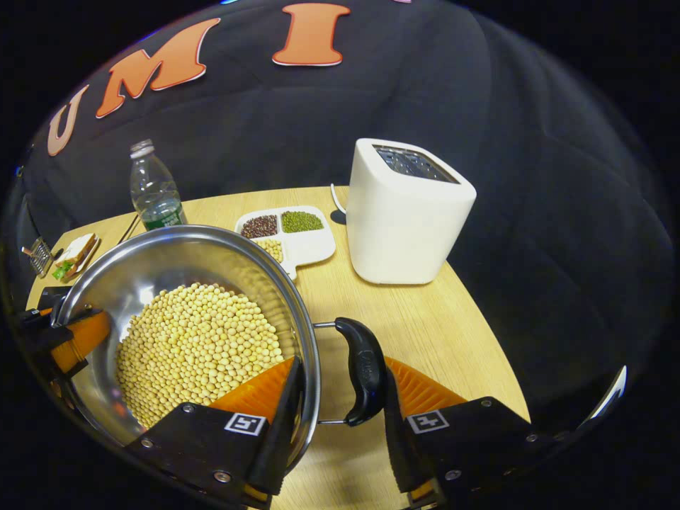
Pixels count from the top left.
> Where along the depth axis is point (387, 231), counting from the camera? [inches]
9.1 inches.
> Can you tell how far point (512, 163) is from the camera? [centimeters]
45.3 centimeters.
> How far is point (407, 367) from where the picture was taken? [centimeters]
11.3 centimeters.
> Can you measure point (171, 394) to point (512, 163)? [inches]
33.3 inches.
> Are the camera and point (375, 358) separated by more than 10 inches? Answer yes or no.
No.
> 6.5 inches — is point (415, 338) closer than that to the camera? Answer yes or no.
No.
